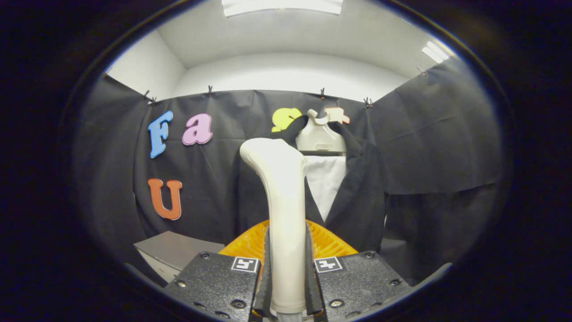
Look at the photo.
The camera is separated from the white garment steamer seen at (281, 214) by one hundred twelve millimetres.
The camera is separated from point (297, 132) by three hundred forty-nine millimetres.
The camera is separated from point (195, 187) by six hundred ninety-four millimetres.
The camera is separated from point (362, 241) by two hundred fifty-nine millimetres.
The camera is separated from point (229, 69) by eight hundred ninety-four millimetres.
The camera is separated from point (384, 141) by eight hundred millimetres.
The estimated depth of point (379, 153) from the camera is three hundred fifty-four millimetres.
